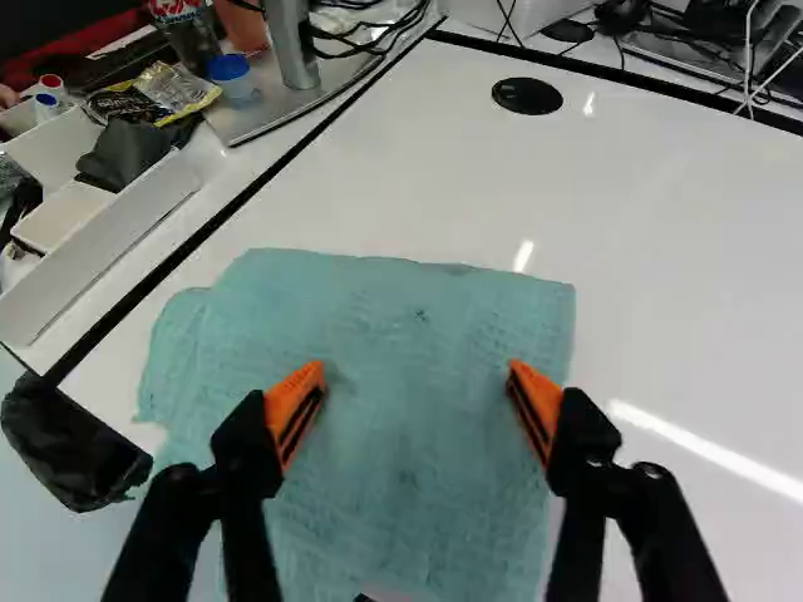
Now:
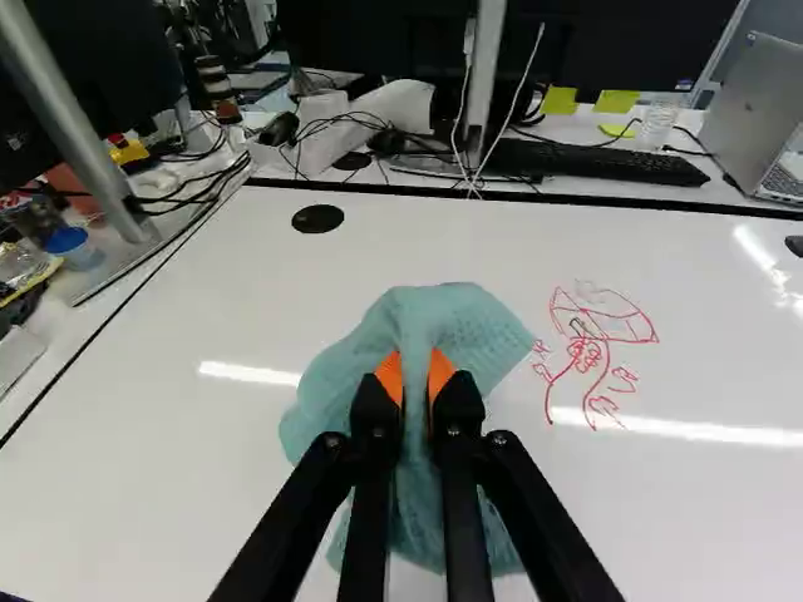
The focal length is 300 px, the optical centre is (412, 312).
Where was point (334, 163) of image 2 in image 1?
[543, 29]
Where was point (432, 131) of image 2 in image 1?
[685, 9]
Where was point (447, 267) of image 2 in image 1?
[724, 203]
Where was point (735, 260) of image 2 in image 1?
out of view
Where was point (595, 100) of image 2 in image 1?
out of view
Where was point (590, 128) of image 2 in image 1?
out of view
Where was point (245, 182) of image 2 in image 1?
[425, 36]
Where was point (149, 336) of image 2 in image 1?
[331, 197]
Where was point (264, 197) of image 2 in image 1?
[455, 56]
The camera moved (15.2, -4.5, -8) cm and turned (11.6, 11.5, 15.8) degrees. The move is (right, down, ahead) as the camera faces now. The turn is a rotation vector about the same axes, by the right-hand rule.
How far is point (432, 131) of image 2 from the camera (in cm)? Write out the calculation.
In image 1: (685, 9)
Lens distortion: too large to triangulate
Depth by eye: about 67.4 cm
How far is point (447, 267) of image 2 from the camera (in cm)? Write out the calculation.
In image 1: (724, 203)
Lens distortion: too large to triangulate
Depth by eye: about 42.7 cm
